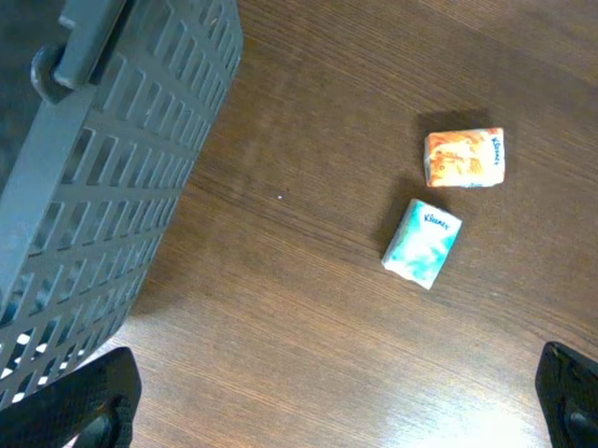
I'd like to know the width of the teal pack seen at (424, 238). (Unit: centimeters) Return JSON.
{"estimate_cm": 5.3}
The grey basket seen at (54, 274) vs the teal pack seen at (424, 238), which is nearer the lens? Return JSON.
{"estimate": "grey basket"}
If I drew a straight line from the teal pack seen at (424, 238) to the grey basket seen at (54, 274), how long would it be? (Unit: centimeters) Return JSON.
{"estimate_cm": 29.4}
